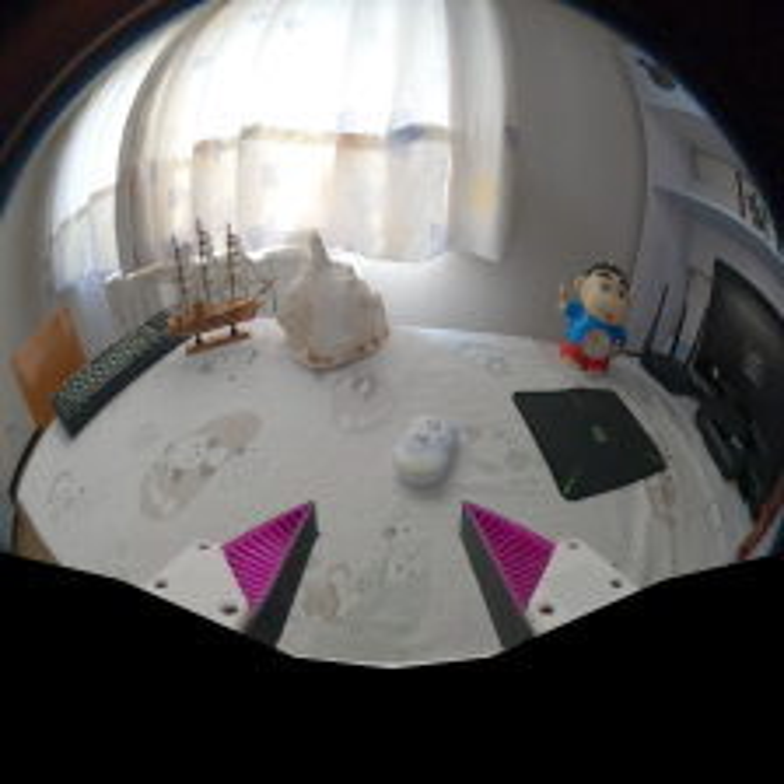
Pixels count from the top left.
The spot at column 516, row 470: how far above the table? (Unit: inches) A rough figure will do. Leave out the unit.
0

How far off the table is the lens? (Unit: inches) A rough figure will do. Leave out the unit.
10

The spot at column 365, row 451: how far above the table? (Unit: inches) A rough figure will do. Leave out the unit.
0

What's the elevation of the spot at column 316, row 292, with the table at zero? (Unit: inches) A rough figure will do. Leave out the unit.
4

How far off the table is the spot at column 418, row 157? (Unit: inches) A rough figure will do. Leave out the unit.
14

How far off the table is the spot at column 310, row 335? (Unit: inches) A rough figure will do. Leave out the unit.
2

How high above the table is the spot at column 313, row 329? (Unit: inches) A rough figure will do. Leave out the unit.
2

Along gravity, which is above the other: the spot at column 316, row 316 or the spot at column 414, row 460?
spot at column 316, row 316

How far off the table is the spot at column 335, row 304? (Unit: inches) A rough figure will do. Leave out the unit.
4

